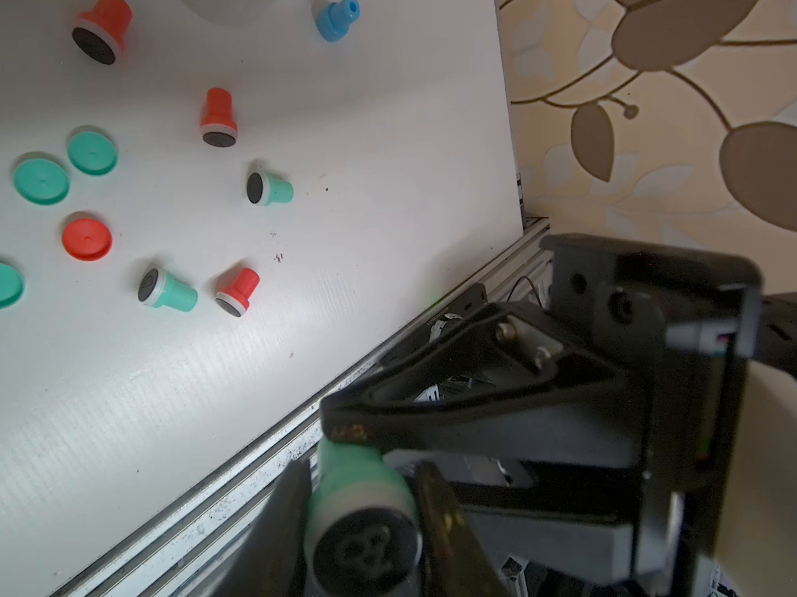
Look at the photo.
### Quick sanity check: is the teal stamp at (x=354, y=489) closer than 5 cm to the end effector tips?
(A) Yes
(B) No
(A)

